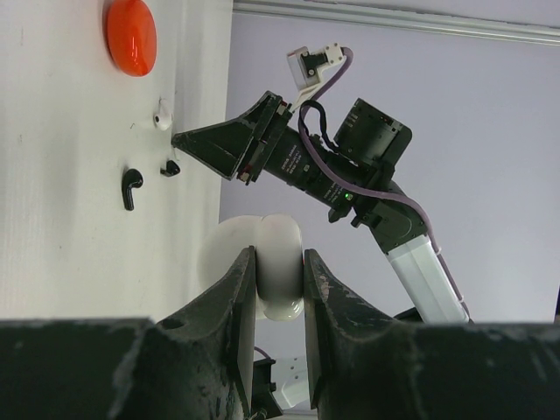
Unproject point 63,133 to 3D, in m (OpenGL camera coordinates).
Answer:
(-0.117, 0.040, -0.178)

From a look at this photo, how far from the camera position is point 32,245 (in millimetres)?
160

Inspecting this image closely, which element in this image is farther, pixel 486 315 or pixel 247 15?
pixel 486 315

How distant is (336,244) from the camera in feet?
2.821

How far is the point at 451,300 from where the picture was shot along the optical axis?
1.297 ft

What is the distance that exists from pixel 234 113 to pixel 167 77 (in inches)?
19.39

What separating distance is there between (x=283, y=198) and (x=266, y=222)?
2.292ft

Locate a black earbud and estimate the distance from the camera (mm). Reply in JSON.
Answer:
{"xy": [131, 178], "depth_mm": 258}

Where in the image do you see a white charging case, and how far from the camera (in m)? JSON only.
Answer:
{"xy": [278, 263], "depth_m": 0.137}

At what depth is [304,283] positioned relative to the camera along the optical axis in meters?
0.130

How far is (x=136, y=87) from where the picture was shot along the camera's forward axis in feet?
0.869

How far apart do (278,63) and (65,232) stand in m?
0.732

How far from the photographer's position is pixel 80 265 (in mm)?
205

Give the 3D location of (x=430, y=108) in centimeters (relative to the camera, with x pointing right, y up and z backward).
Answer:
(35.5, 24.6, -83.3)

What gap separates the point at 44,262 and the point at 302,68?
0.283 meters

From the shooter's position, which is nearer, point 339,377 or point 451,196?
point 339,377

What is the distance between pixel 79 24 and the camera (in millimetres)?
184

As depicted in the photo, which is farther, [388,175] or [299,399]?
[299,399]

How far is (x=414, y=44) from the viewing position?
2.683ft
